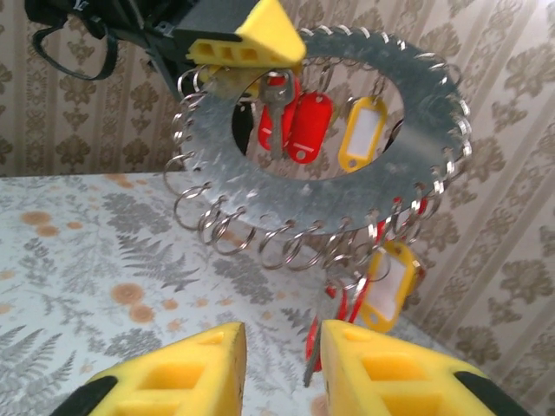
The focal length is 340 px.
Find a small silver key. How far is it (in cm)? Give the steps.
Pixel: (276, 97)
Edge pixels: (276, 72), (276, 159)
Size in pixels = 159 - 72 = 87 px
Physical size ≈ 5.1 cm
Distance = focal length × physical size / size in pixels = 340 × 5.1 / 87 = 19.9 cm
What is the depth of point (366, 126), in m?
0.203
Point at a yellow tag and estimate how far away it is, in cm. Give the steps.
Pixel: (368, 113)
Edge pixels: (346, 129), (378, 140)
Size in pixels = √((378 - 346)² + (140 - 129)²) = 34 px
Physical size ≈ 2.1 cm
Distance = focal length × physical size / size in pixels = 340 × 2.1 / 34 = 21.0 cm
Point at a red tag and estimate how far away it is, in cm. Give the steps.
Pixel: (315, 108)
Edge pixels: (299, 163), (319, 93)
Size in pixels = √((319 - 299)² + (163 - 93)²) = 73 px
Physical size ≈ 4.6 cm
Distance = focal length × physical size / size in pixels = 340 × 4.6 / 73 = 21.4 cm
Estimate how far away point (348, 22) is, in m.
0.652
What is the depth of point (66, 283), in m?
0.426
